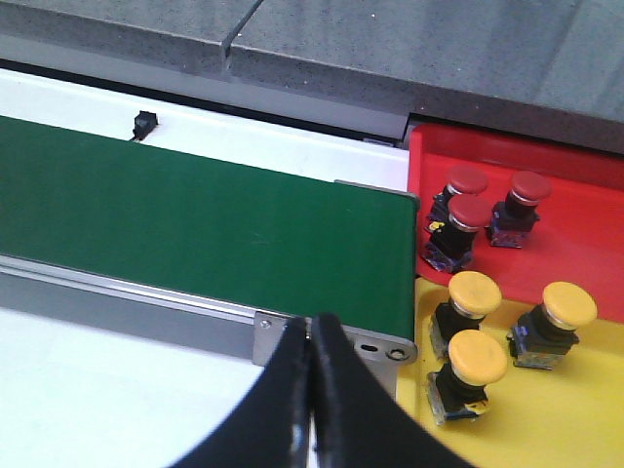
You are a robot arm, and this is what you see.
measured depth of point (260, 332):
34 cm.
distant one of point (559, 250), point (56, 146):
Point (559, 250).
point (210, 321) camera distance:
40 cm.
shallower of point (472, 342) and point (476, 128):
Point (472, 342).
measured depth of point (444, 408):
34 cm.
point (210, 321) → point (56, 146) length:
21 cm.
